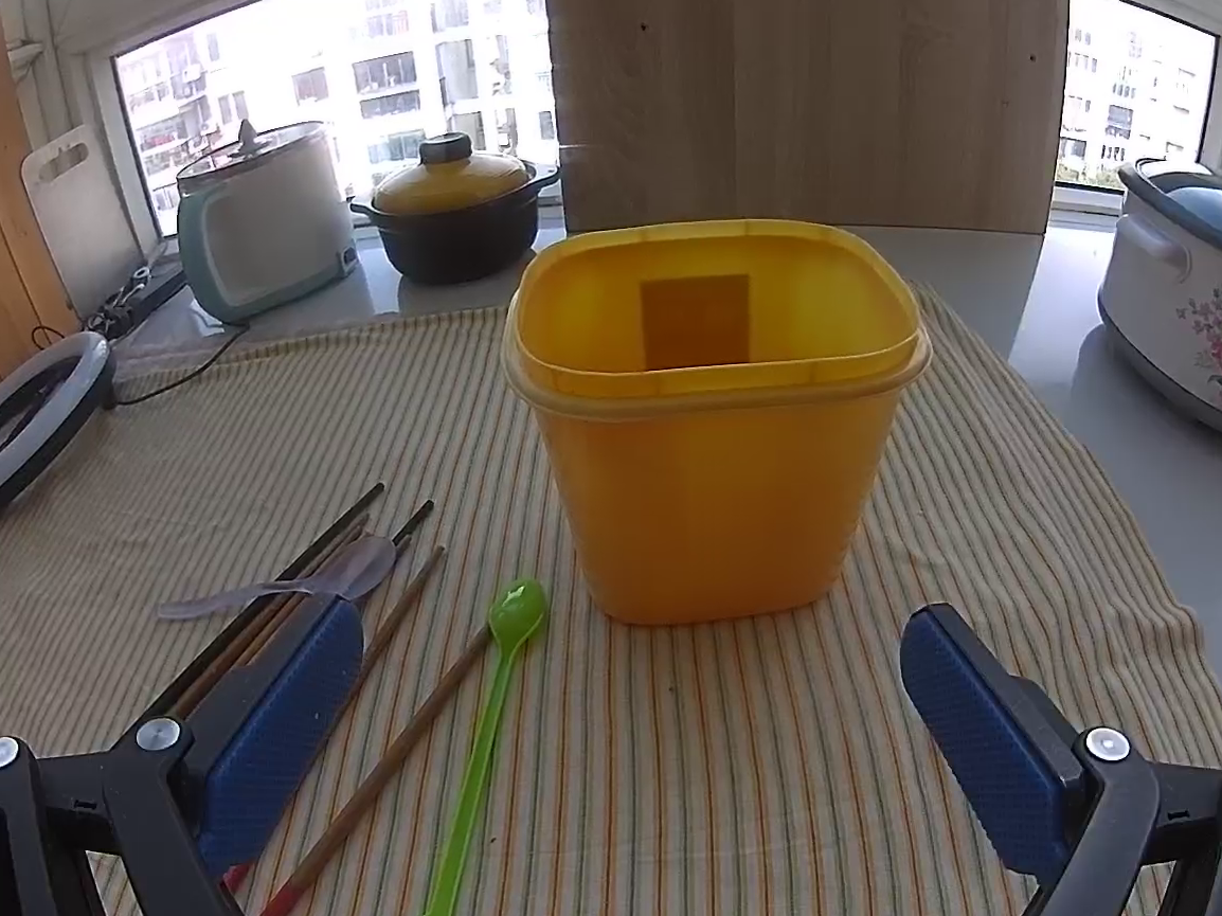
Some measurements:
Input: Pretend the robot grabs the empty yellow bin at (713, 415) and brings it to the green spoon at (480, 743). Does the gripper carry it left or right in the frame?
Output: Left
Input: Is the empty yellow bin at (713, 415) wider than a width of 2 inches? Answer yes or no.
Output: Yes
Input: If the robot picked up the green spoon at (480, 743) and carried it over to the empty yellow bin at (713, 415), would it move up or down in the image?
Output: Up
